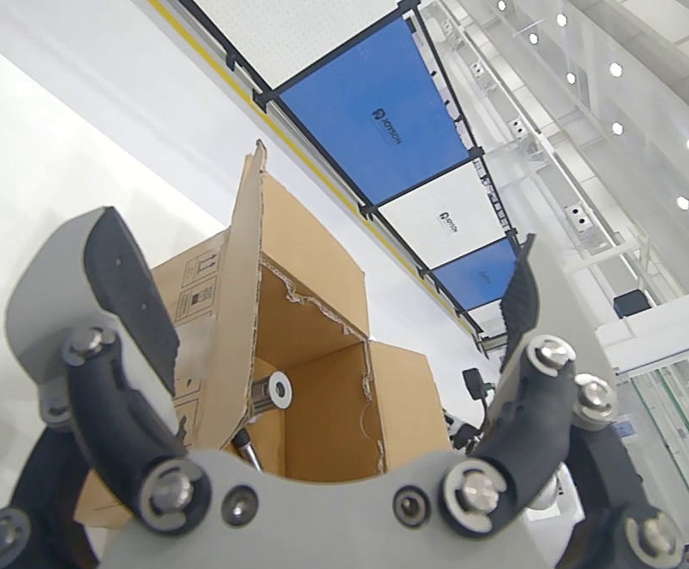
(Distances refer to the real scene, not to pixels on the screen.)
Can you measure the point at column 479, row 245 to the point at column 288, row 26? Straight line: 2.91 metres.
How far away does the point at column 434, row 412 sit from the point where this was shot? The point at column 434, row 412 sits about 0.65 metres away.
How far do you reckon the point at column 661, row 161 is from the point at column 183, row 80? Best guess: 6.96 metres.
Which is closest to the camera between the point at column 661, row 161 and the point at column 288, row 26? I'd say the point at column 288, row 26.
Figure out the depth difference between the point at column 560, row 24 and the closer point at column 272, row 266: Approximately 5.59 metres.
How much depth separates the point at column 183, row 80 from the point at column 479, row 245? Roughly 2.41 metres farther from the camera.
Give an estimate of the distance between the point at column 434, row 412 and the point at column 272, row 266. It comes to 0.35 metres.
